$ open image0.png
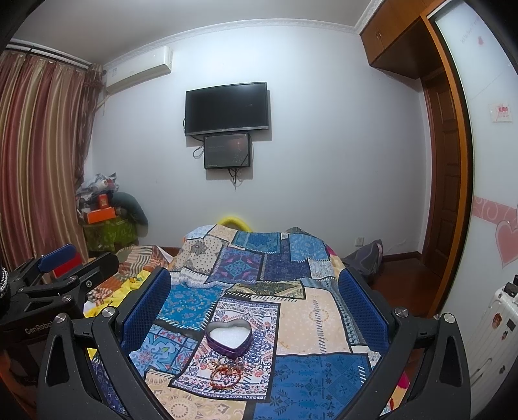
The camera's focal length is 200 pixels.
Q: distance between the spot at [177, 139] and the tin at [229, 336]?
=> ~1.75 metres
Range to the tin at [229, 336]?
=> About 0.37 metres from the camera.
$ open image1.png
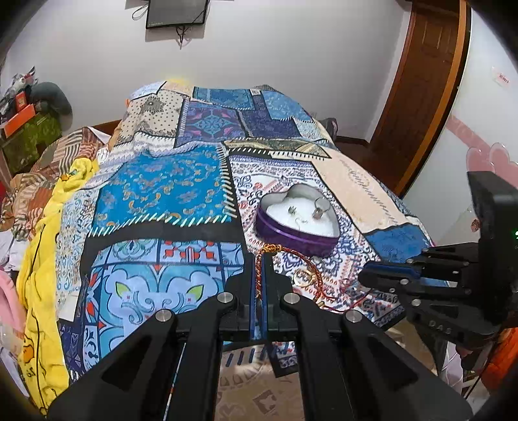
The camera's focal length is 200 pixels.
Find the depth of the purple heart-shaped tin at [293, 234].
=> 0.20 metres, roughly.
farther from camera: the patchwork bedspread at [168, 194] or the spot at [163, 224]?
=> That's the patchwork bedspread at [168, 194].
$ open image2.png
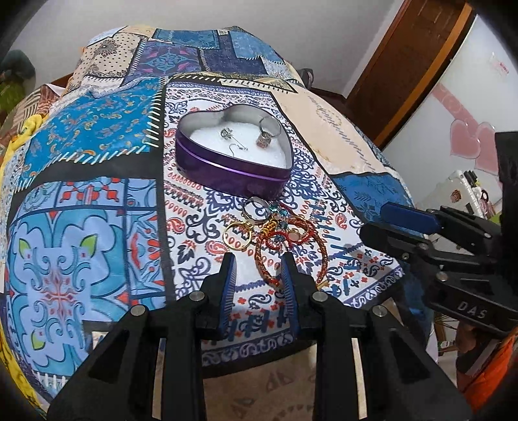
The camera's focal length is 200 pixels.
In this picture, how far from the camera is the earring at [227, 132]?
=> It's 0.17 metres away.
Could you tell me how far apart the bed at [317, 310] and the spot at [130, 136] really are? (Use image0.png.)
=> The distance is about 2.19 metres.
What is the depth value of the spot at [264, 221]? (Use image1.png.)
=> The depth is 0.21 metres.
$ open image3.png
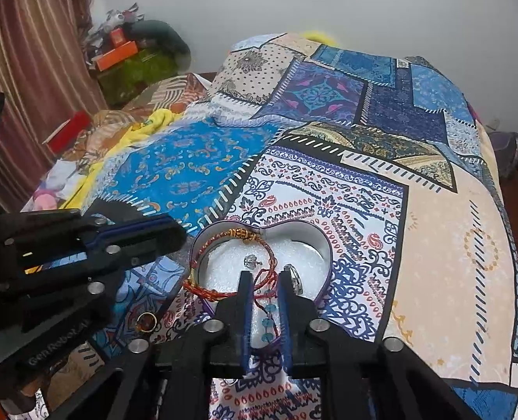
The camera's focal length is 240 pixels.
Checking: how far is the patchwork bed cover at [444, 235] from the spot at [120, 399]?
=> Roughly 0.28 metres in a straight line.
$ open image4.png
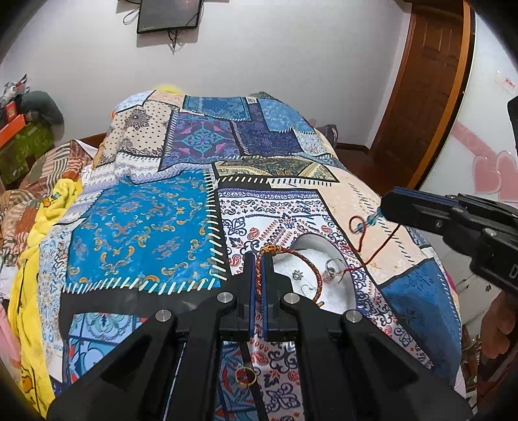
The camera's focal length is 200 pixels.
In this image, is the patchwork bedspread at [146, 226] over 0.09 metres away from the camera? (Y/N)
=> Y
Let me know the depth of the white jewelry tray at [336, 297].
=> 0.16 metres.
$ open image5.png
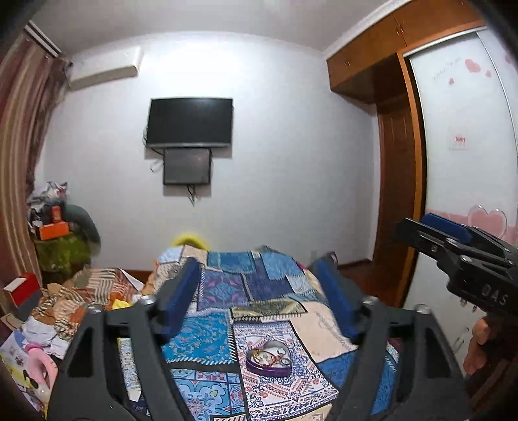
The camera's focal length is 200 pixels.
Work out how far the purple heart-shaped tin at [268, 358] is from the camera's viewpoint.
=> I'd estimate 0.34 metres.
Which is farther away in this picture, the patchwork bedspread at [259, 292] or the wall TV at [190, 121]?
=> The wall TV is further.
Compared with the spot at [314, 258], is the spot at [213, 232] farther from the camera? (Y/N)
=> N
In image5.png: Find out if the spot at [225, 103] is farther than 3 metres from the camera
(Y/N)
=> N
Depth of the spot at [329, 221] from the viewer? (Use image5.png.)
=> I'd say 2.00 metres.
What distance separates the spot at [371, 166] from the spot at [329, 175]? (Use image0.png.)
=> Roughly 0.44 metres.
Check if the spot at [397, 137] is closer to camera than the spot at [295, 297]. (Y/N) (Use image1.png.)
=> N
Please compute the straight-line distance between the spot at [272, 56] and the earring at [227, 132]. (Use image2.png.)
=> Around 0.65 metres.
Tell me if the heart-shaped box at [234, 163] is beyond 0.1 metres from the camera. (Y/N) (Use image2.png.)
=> Y
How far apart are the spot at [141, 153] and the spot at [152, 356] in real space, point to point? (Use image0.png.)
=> About 1.94 metres apart.
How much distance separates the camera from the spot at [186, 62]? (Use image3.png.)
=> 1.51 metres from the camera.
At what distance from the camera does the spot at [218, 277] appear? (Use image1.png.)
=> Maybe 0.19 metres.
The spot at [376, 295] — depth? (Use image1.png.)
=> Around 0.18 metres.
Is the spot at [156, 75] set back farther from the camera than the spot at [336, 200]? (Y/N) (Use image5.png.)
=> N
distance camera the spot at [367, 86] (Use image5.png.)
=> Approximately 1.55 metres.
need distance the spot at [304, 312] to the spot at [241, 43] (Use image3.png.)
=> That's roughly 0.77 metres.
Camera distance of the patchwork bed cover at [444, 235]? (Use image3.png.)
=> 0.19 metres, roughly.
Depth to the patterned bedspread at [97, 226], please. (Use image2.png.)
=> It's about 0.11 metres away.
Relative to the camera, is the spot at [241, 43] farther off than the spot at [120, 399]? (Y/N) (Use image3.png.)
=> Y
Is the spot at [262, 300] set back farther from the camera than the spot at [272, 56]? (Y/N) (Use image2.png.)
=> N
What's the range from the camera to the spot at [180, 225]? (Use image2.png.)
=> 0.14 metres, roughly.
